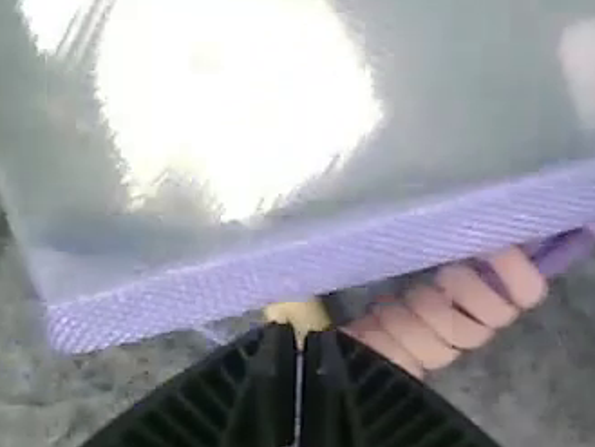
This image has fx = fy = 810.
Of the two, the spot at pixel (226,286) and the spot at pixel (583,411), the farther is the spot at pixel (583,411).
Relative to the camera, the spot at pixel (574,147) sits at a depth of sixteen centimetres.
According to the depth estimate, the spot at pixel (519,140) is sixteen centimetres from the camera.
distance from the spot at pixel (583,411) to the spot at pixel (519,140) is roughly six centimetres
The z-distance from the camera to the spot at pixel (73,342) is fourteen centimetres.
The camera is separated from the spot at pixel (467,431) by ten centimetres.
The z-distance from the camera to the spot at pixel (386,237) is thirteen centimetres.
